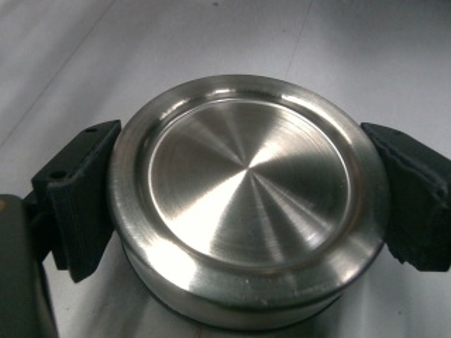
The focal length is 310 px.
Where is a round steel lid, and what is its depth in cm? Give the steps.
Location: (250, 188)
Endpoints: (110, 178), (387, 205)
Apparent size = √((387 - 110)² + (205 - 178)²) = 278 px
Actual size ≈ 6.9 cm
Depth = focal length × actual size / apparent size = 310 × 6.9 / 278 = 7.7 cm
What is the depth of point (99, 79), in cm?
13.1
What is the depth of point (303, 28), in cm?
14.8
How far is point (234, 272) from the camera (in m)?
0.066
